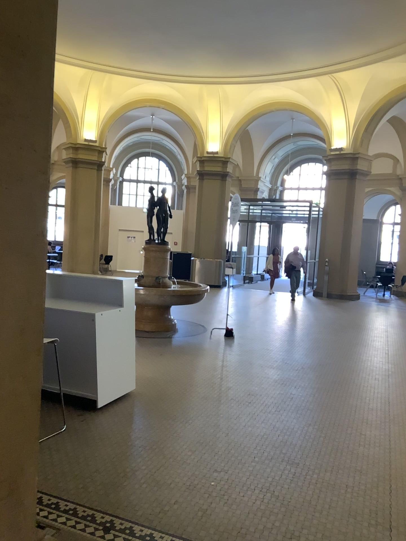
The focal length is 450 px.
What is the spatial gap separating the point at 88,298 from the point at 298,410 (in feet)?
7.86

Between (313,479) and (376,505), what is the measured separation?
0.42m

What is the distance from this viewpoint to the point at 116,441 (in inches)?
136

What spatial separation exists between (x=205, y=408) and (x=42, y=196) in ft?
10.3

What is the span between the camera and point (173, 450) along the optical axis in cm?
337

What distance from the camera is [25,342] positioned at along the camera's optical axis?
160 cm

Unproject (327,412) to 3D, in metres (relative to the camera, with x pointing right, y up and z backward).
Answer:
(1.21, -1.42, -4.35)

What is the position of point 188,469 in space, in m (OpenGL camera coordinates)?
(-0.10, -1.41, -3.11)

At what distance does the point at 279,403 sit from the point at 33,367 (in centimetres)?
331

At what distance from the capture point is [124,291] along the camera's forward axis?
477 centimetres

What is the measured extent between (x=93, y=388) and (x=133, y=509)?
1627 mm

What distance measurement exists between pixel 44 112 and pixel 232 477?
256 centimetres

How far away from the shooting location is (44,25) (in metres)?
1.60

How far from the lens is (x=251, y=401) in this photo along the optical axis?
14.7 ft

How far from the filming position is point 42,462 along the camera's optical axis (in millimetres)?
3076

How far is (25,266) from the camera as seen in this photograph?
1582mm

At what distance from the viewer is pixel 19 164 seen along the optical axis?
59.5 inches

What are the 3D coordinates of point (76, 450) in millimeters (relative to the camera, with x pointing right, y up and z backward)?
(-919, -1354, -3297)
